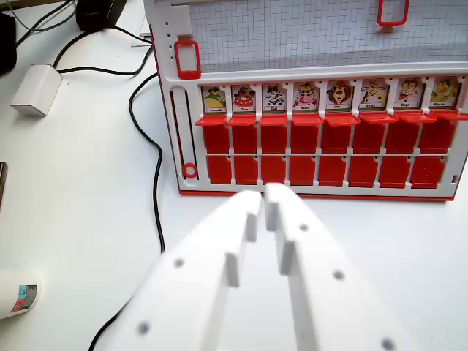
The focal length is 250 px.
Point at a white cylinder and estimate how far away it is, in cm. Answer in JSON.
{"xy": [16, 294], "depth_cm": 25.6}
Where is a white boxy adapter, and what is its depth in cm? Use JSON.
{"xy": [34, 89], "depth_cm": 39.7}
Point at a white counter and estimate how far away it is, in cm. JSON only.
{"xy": [80, 197], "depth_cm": 33.2}
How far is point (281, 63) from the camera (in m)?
0.241
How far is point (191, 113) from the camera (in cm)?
27.0
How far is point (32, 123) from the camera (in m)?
0.403
